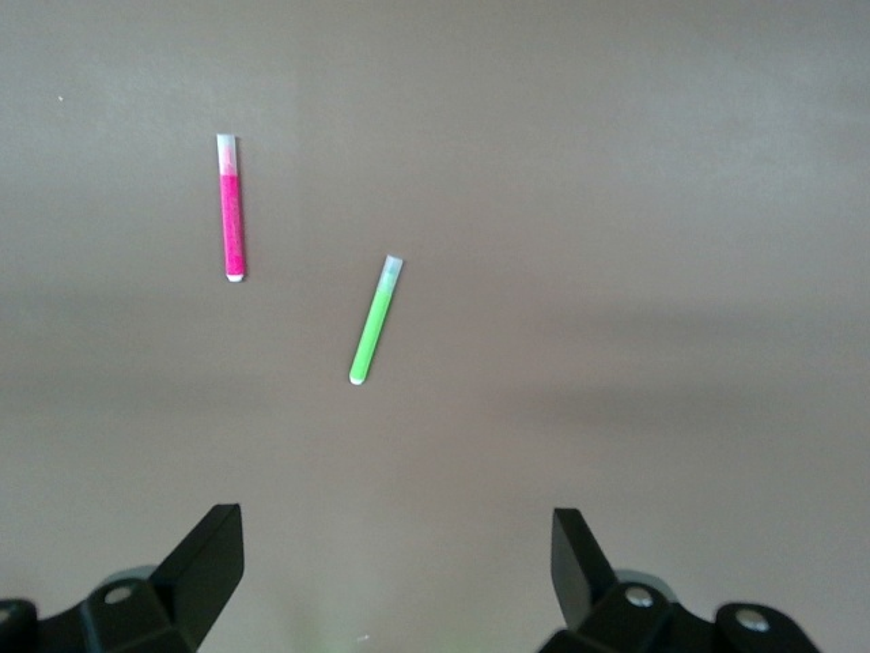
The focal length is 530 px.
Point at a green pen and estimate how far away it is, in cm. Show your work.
Position in the image: (390, 271)
Edges: (354, 384), (395, 257)
Apparent size = sqrt((395 - 354)^2 + (384 - 257)^2) = 133 px
Physical size: about 13.4 cm
Distance = focal length * physical size / apparent size = 530 * 13.4 / 133 = 53.4 cm
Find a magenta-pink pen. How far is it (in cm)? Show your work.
Position in the image: (231, 207)
Edges: (226, 134), (236, 281)
Apparent size = sqrt((236 - 226)^2 + (281 - 134)^2) = 147 px
Physical size: about 13.3 cm
Distance = focal length * physical size / apparent size = 530 * 13.3 / 147 = 48.0 cm
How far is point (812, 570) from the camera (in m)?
0.59
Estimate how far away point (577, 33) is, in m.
0.46
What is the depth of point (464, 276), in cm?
51.0
